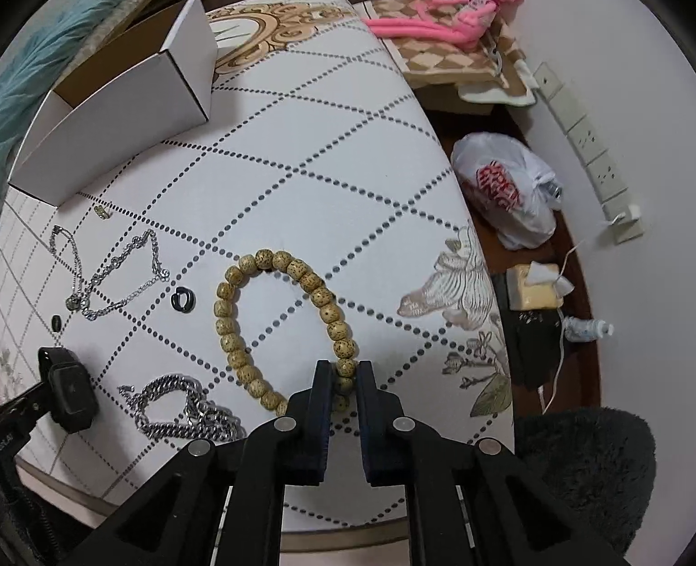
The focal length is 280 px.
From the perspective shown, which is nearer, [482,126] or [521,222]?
[521,222]

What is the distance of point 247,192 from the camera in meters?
0.143

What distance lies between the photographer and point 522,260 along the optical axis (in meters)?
0.591

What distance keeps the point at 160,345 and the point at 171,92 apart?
0.497ft

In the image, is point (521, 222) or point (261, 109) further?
point (521, 222)

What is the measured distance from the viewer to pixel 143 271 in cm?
13.4

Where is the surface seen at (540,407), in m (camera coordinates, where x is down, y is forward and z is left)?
(0.303, 0.526, -0.485)

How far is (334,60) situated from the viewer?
6.49 inches

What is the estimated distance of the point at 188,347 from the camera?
12.7 cm

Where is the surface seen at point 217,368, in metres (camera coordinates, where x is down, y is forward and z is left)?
(0.042, 0.126, 0.066)

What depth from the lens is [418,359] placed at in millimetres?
128

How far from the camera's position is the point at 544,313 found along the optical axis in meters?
0.541

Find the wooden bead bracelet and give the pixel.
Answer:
(272, 325)

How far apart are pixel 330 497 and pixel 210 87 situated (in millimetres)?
283

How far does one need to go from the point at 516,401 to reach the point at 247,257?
665 mm

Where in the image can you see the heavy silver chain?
(182,407)

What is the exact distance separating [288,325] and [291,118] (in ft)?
0.416

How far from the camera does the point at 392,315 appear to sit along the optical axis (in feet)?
0.432
